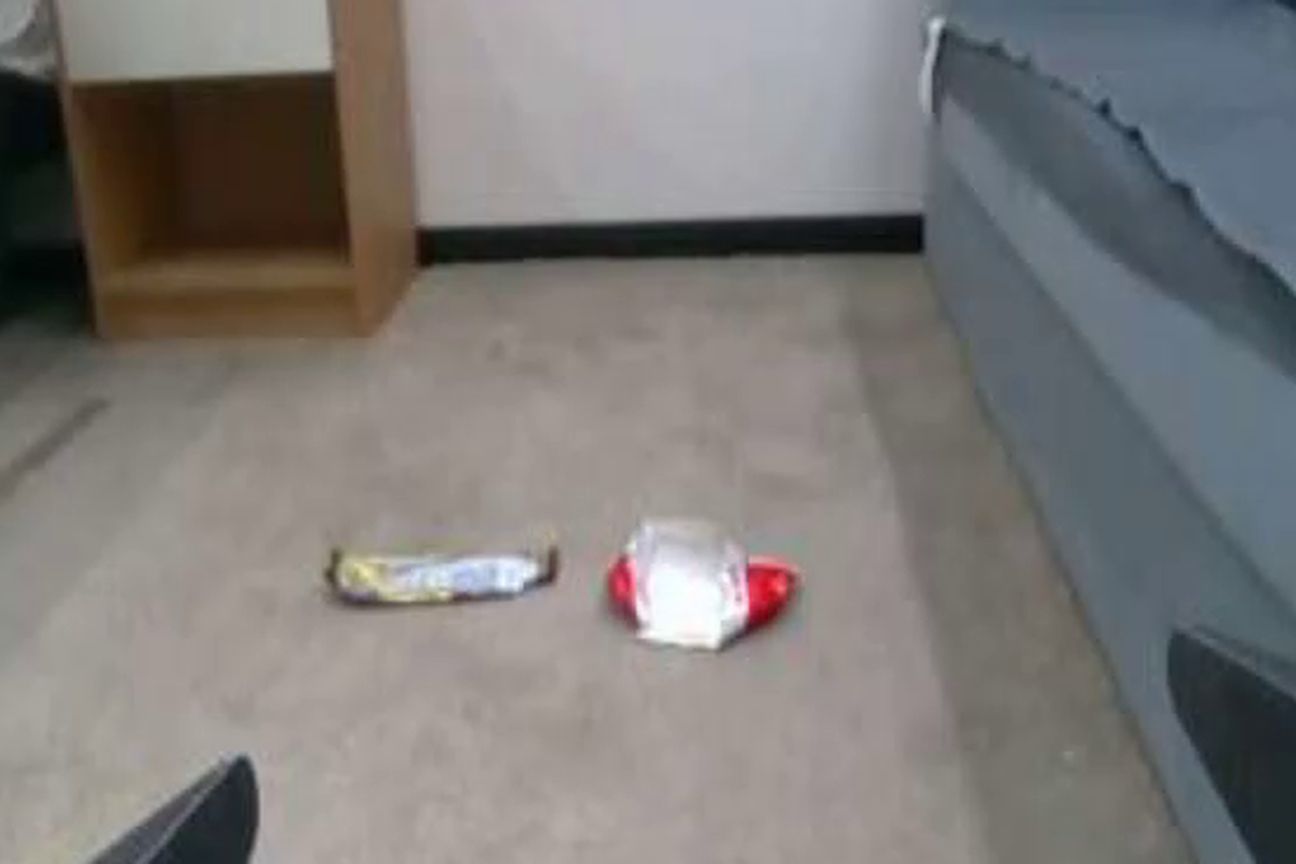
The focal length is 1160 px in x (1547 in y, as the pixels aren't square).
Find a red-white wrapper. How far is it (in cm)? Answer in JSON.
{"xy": [698, 583], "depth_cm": 93.9}
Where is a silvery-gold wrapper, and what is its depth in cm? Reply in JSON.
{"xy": [440, 576], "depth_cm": 101.8}
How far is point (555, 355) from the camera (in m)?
1.50
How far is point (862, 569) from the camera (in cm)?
101.4
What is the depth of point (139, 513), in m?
1.17
